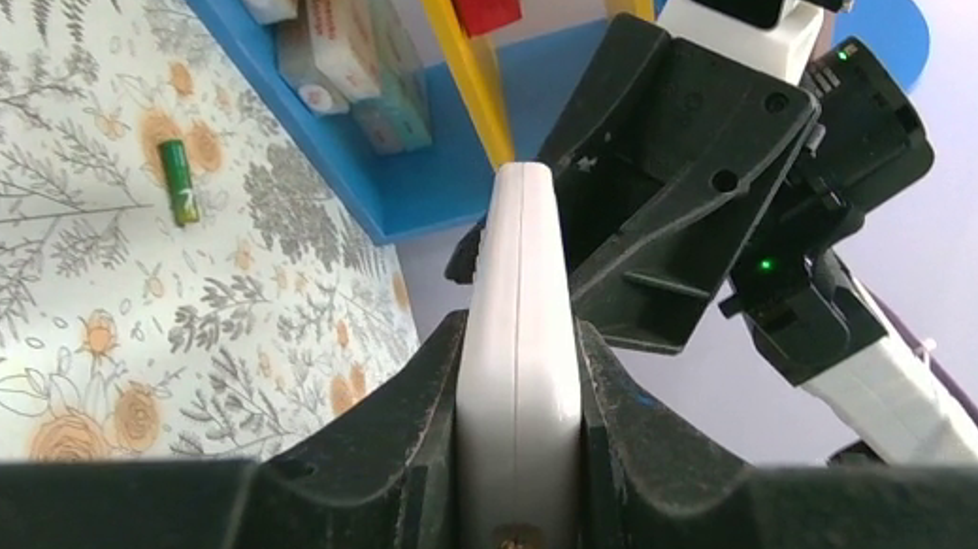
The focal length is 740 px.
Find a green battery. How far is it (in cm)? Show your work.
Position in the image: (174, 155)
Edge pixels: (170, 140), (188, 223)
Span in pixels = √((188 − 170)² + (223 − 140)²) = 85 px
Actual span ≈ 4.3 cm
Distance = focal length × actual span ÷ span in pixels = 740 × 4.3 ÷ 85 = 37.4 cm
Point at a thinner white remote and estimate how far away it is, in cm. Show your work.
Position in the image: (517, 380)
Edge pixels: (456, 420), (579, 420)
Span in pixels = 579 − 456 = 123 px
Actual span ≈ 1.6 cm
Distance = focal length × actual span ÷ span in pixels = 740 × 1.6 ÷ 123 = 9.6 cm
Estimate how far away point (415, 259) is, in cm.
77.7
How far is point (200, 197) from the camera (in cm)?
39.9
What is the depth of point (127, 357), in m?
0.310
